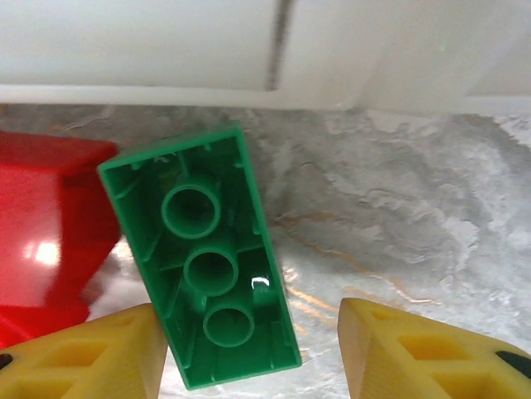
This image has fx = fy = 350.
Q1. For 'the gripper does not have the red brick at pixel (28, 214) on its ___ side' to be inaccurate in the camera view, which word goes in the blank, left or right?
A1. left

Q2. To move the glossy white tray at pixel (126, 55) farther from the middle of the picture, which way would it have to go, right or left?
A2. left

Q3. Turn the picture a full 360 degrees. Is the upturned green lego at pixel (198, 258) now to the left or right of the red brick at pixel (28, 214)?
A3. right

Q4. In a left-right mirrored copy of this photo, which side shows the glossy white tray at pixel (126, 55), left or right?
A4. right

